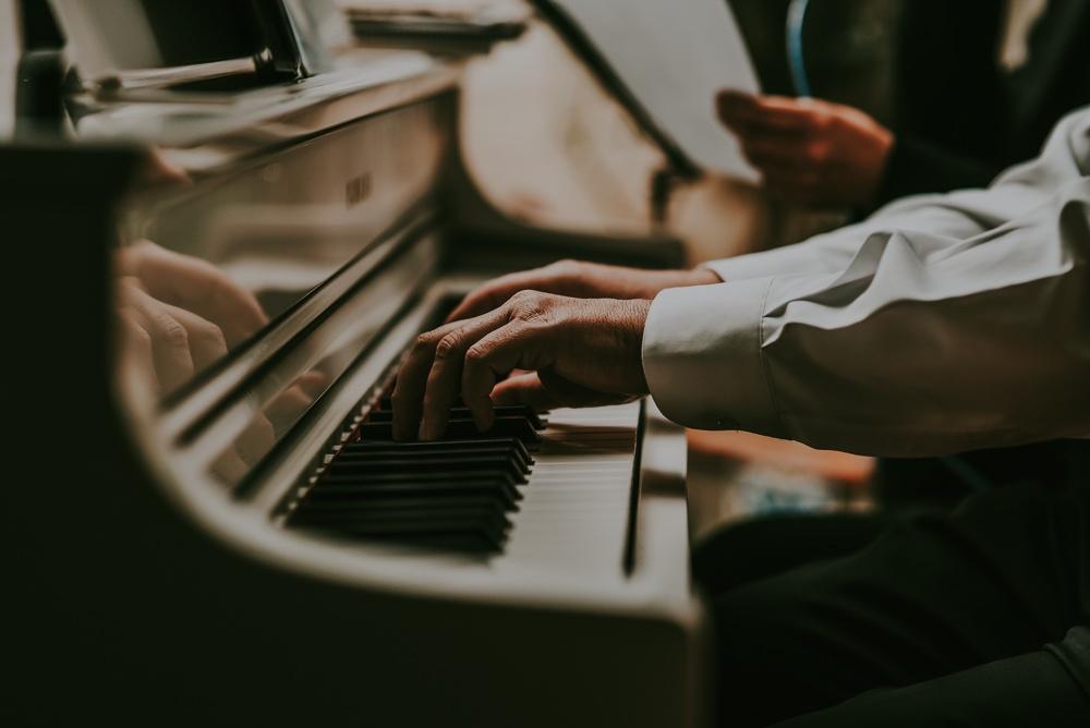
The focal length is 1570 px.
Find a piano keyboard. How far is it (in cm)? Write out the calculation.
Position in the image: (485, 488)
Opposite edges: (289, 508), (632, 482)
Size in pixels = √((632 − 289)² + (508 − 482)²) = 344 px
True size ≈ 15.5 cm
Depth = focal length × true size ÷ size in pixels = 1570 × 15.5 ÷ 344 = 70.7 cm
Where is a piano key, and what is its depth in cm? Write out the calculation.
Position in the image: (415, 488)
Opposite edges: (306, 497), (516, 488)
Size in pixels = √((516 − 306)² + (497 − 488)²) = 210 px
True size ≈ 9.3 cm
Depth = focal length × true size ÷ size in pixels = 1570 × 9.3 ÷ 210 = 69.5 cm
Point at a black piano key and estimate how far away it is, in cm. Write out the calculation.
Position in the image: (412, 523)
Opposite edges: (292, 523), (508, 523)
Size in pixels = 508 − 292 = 216 px
True size ≈ 9.1 cm
Depth = focal length × true size ÷ size in pixels = 1570 × 9.1 ÷ 216 = 66.1 cm
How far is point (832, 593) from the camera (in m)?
0.843
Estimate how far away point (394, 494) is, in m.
0.695
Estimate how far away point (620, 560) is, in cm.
65.2
